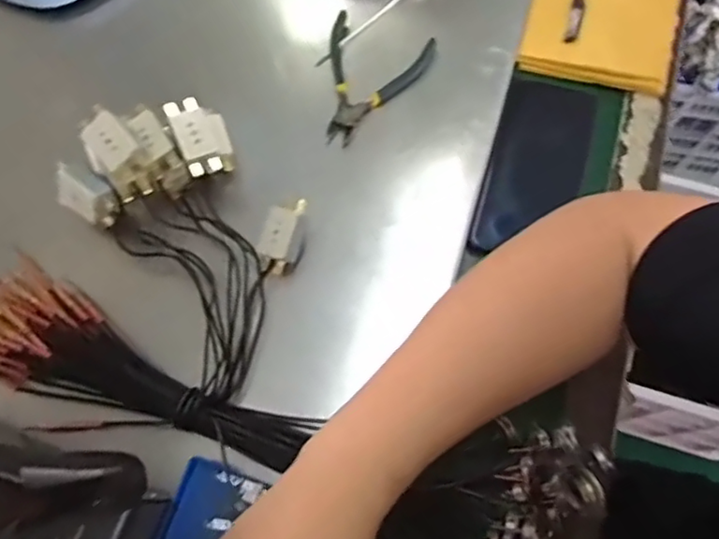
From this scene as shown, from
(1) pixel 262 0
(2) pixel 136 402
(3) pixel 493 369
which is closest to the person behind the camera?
(3) pixel 493 369

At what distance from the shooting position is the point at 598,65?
21.64 inches

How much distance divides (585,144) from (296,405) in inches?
12.60

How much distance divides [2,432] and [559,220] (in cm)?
41.5

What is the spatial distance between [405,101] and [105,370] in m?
0.32

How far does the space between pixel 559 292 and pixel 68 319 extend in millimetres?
342

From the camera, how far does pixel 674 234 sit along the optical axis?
34.5cm

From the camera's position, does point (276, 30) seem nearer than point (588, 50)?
No

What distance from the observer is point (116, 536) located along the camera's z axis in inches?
13.61

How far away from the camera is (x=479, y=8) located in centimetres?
59.1

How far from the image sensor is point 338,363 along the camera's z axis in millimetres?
476

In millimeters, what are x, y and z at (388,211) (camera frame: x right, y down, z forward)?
(23, -46, 494)

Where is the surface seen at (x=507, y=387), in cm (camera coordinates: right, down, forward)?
(8.1, 6.5, 33.7)

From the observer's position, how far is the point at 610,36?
0.56 meters

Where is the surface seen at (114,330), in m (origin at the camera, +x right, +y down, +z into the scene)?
(-0.184, 0.046, 0.462)

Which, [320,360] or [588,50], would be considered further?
[588,50]

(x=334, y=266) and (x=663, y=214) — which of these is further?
(x=334, y=266)

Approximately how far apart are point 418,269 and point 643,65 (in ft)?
0.91

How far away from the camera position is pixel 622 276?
0.34m

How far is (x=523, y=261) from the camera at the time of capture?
35.4cm

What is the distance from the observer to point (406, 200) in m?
0.49

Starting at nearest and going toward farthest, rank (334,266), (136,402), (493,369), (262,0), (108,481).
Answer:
(108,481)
(493,369)
(136,402)
(334,266)
(262,0)

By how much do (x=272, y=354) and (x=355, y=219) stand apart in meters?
0.12
